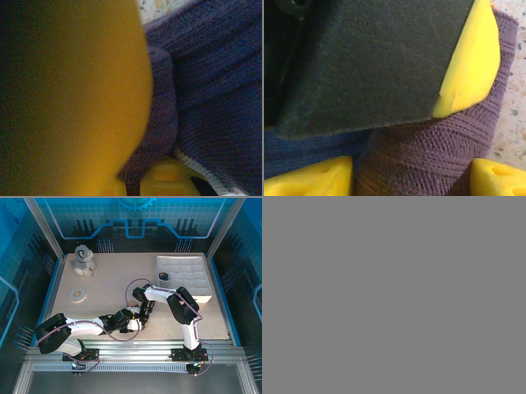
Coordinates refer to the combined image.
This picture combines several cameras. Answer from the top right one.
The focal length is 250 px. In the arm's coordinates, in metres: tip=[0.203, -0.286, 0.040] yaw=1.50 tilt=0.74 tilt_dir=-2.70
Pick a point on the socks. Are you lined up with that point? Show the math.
Socks: at (459, 118)
Spot straight below the gripper: (410, 171)
Gap right in the image ≈ 0.020 m
Gap up in the image ≈ 0.019 m
Image right, in the arm's axes = (cos(yaw), sin(yaw)) = (cos(1.50), sin(1.50)) = (0.071, 0.997)
Image up, in the arm's axes = (-sin(yaw), cos(yaw)) = (-0.997, 0.071)
Move = gap right × image right + gap up × image up = 0.020 × (0.071, 0.997) + 0.019 × (-0.997, 0.071) = (-0.018, 0.021) m
Target = tip + move = (0.203, -0.286) + (-0.018, 0.021) = (0.185, -0.265) m
Length of the move = √((-0.018)² + 0.021²) = 0.028 m
Lined up (within 0.02 m)? 0.028 ≥ 0.02, so no
